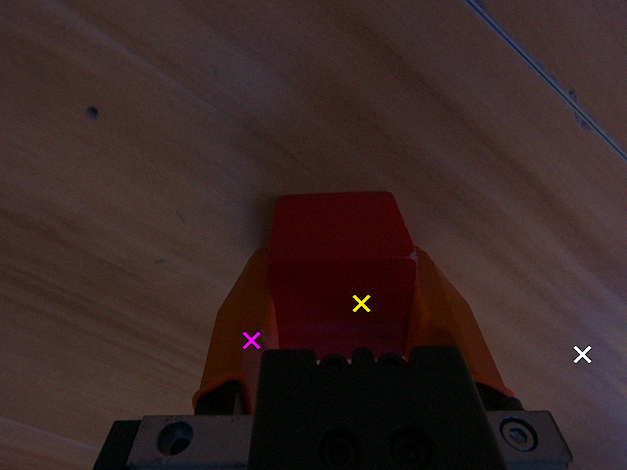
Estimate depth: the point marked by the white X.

around 179 mm

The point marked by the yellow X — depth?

around 112 mm

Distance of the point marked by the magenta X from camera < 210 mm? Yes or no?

yes

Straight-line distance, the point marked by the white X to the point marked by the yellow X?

around 136 mm

